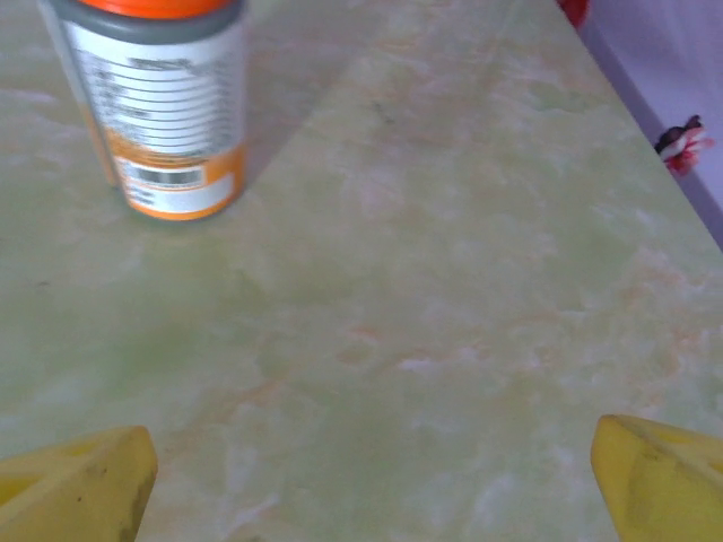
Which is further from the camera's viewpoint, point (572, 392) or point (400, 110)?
point (400, 110)

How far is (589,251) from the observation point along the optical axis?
0.231m

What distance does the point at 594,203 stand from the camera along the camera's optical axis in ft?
0.822

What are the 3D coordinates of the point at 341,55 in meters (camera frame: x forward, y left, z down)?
(0.257, 0.013, -0.127)

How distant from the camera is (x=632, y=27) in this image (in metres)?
0.355

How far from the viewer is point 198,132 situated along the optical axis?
0.459 ft

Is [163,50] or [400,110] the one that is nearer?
[163,50]

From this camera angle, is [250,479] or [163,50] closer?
[163,50]

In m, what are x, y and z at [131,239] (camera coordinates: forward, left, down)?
(0.172, 0.092, -0.013)

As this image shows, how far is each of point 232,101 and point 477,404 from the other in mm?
143

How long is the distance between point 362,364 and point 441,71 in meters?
0.197

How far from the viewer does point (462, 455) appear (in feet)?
0.539

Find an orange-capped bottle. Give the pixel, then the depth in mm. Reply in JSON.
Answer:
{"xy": [158, 107], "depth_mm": 127}

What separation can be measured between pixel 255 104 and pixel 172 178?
0.279 ft

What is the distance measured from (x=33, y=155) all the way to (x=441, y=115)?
0.656 feet

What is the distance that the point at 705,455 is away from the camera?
0.071 meters

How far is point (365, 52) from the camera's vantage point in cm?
26.4

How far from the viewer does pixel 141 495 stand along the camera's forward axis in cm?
9.0
